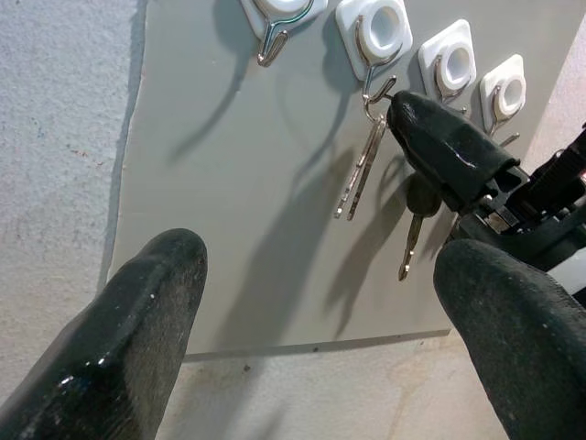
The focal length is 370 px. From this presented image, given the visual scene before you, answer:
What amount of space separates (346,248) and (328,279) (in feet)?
0.08

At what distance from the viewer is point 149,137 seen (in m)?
0.16

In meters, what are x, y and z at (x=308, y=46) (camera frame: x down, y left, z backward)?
(-0.084, -0.006, -0.178)

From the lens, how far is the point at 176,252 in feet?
0.27

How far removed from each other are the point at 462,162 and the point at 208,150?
0.11 meters

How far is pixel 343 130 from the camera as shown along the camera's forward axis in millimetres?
208

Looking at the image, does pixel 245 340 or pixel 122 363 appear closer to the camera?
pixel 122 363

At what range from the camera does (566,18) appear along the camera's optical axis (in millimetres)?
271

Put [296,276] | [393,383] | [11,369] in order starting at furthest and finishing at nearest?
[393,383], [296,276], [11,369]

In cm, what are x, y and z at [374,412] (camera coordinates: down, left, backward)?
(17.6, -7.2, -33.8)

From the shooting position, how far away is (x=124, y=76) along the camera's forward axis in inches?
5.86

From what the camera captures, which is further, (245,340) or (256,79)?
(245,340)

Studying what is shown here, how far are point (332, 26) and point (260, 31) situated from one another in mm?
39

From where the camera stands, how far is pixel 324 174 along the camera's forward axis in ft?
0.70

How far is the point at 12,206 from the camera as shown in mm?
146

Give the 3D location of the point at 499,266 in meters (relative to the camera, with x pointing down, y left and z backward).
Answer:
(0.010, -0.045, -0.081)

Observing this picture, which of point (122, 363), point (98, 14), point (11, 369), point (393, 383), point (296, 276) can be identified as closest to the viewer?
point (122, 363)

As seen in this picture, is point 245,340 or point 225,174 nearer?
point 225,174

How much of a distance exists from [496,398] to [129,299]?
0.247 ft

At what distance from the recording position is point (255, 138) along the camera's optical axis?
0.601 feet

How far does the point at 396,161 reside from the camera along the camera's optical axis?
235 mm

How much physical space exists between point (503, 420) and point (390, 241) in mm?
188

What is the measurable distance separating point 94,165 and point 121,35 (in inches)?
2.08
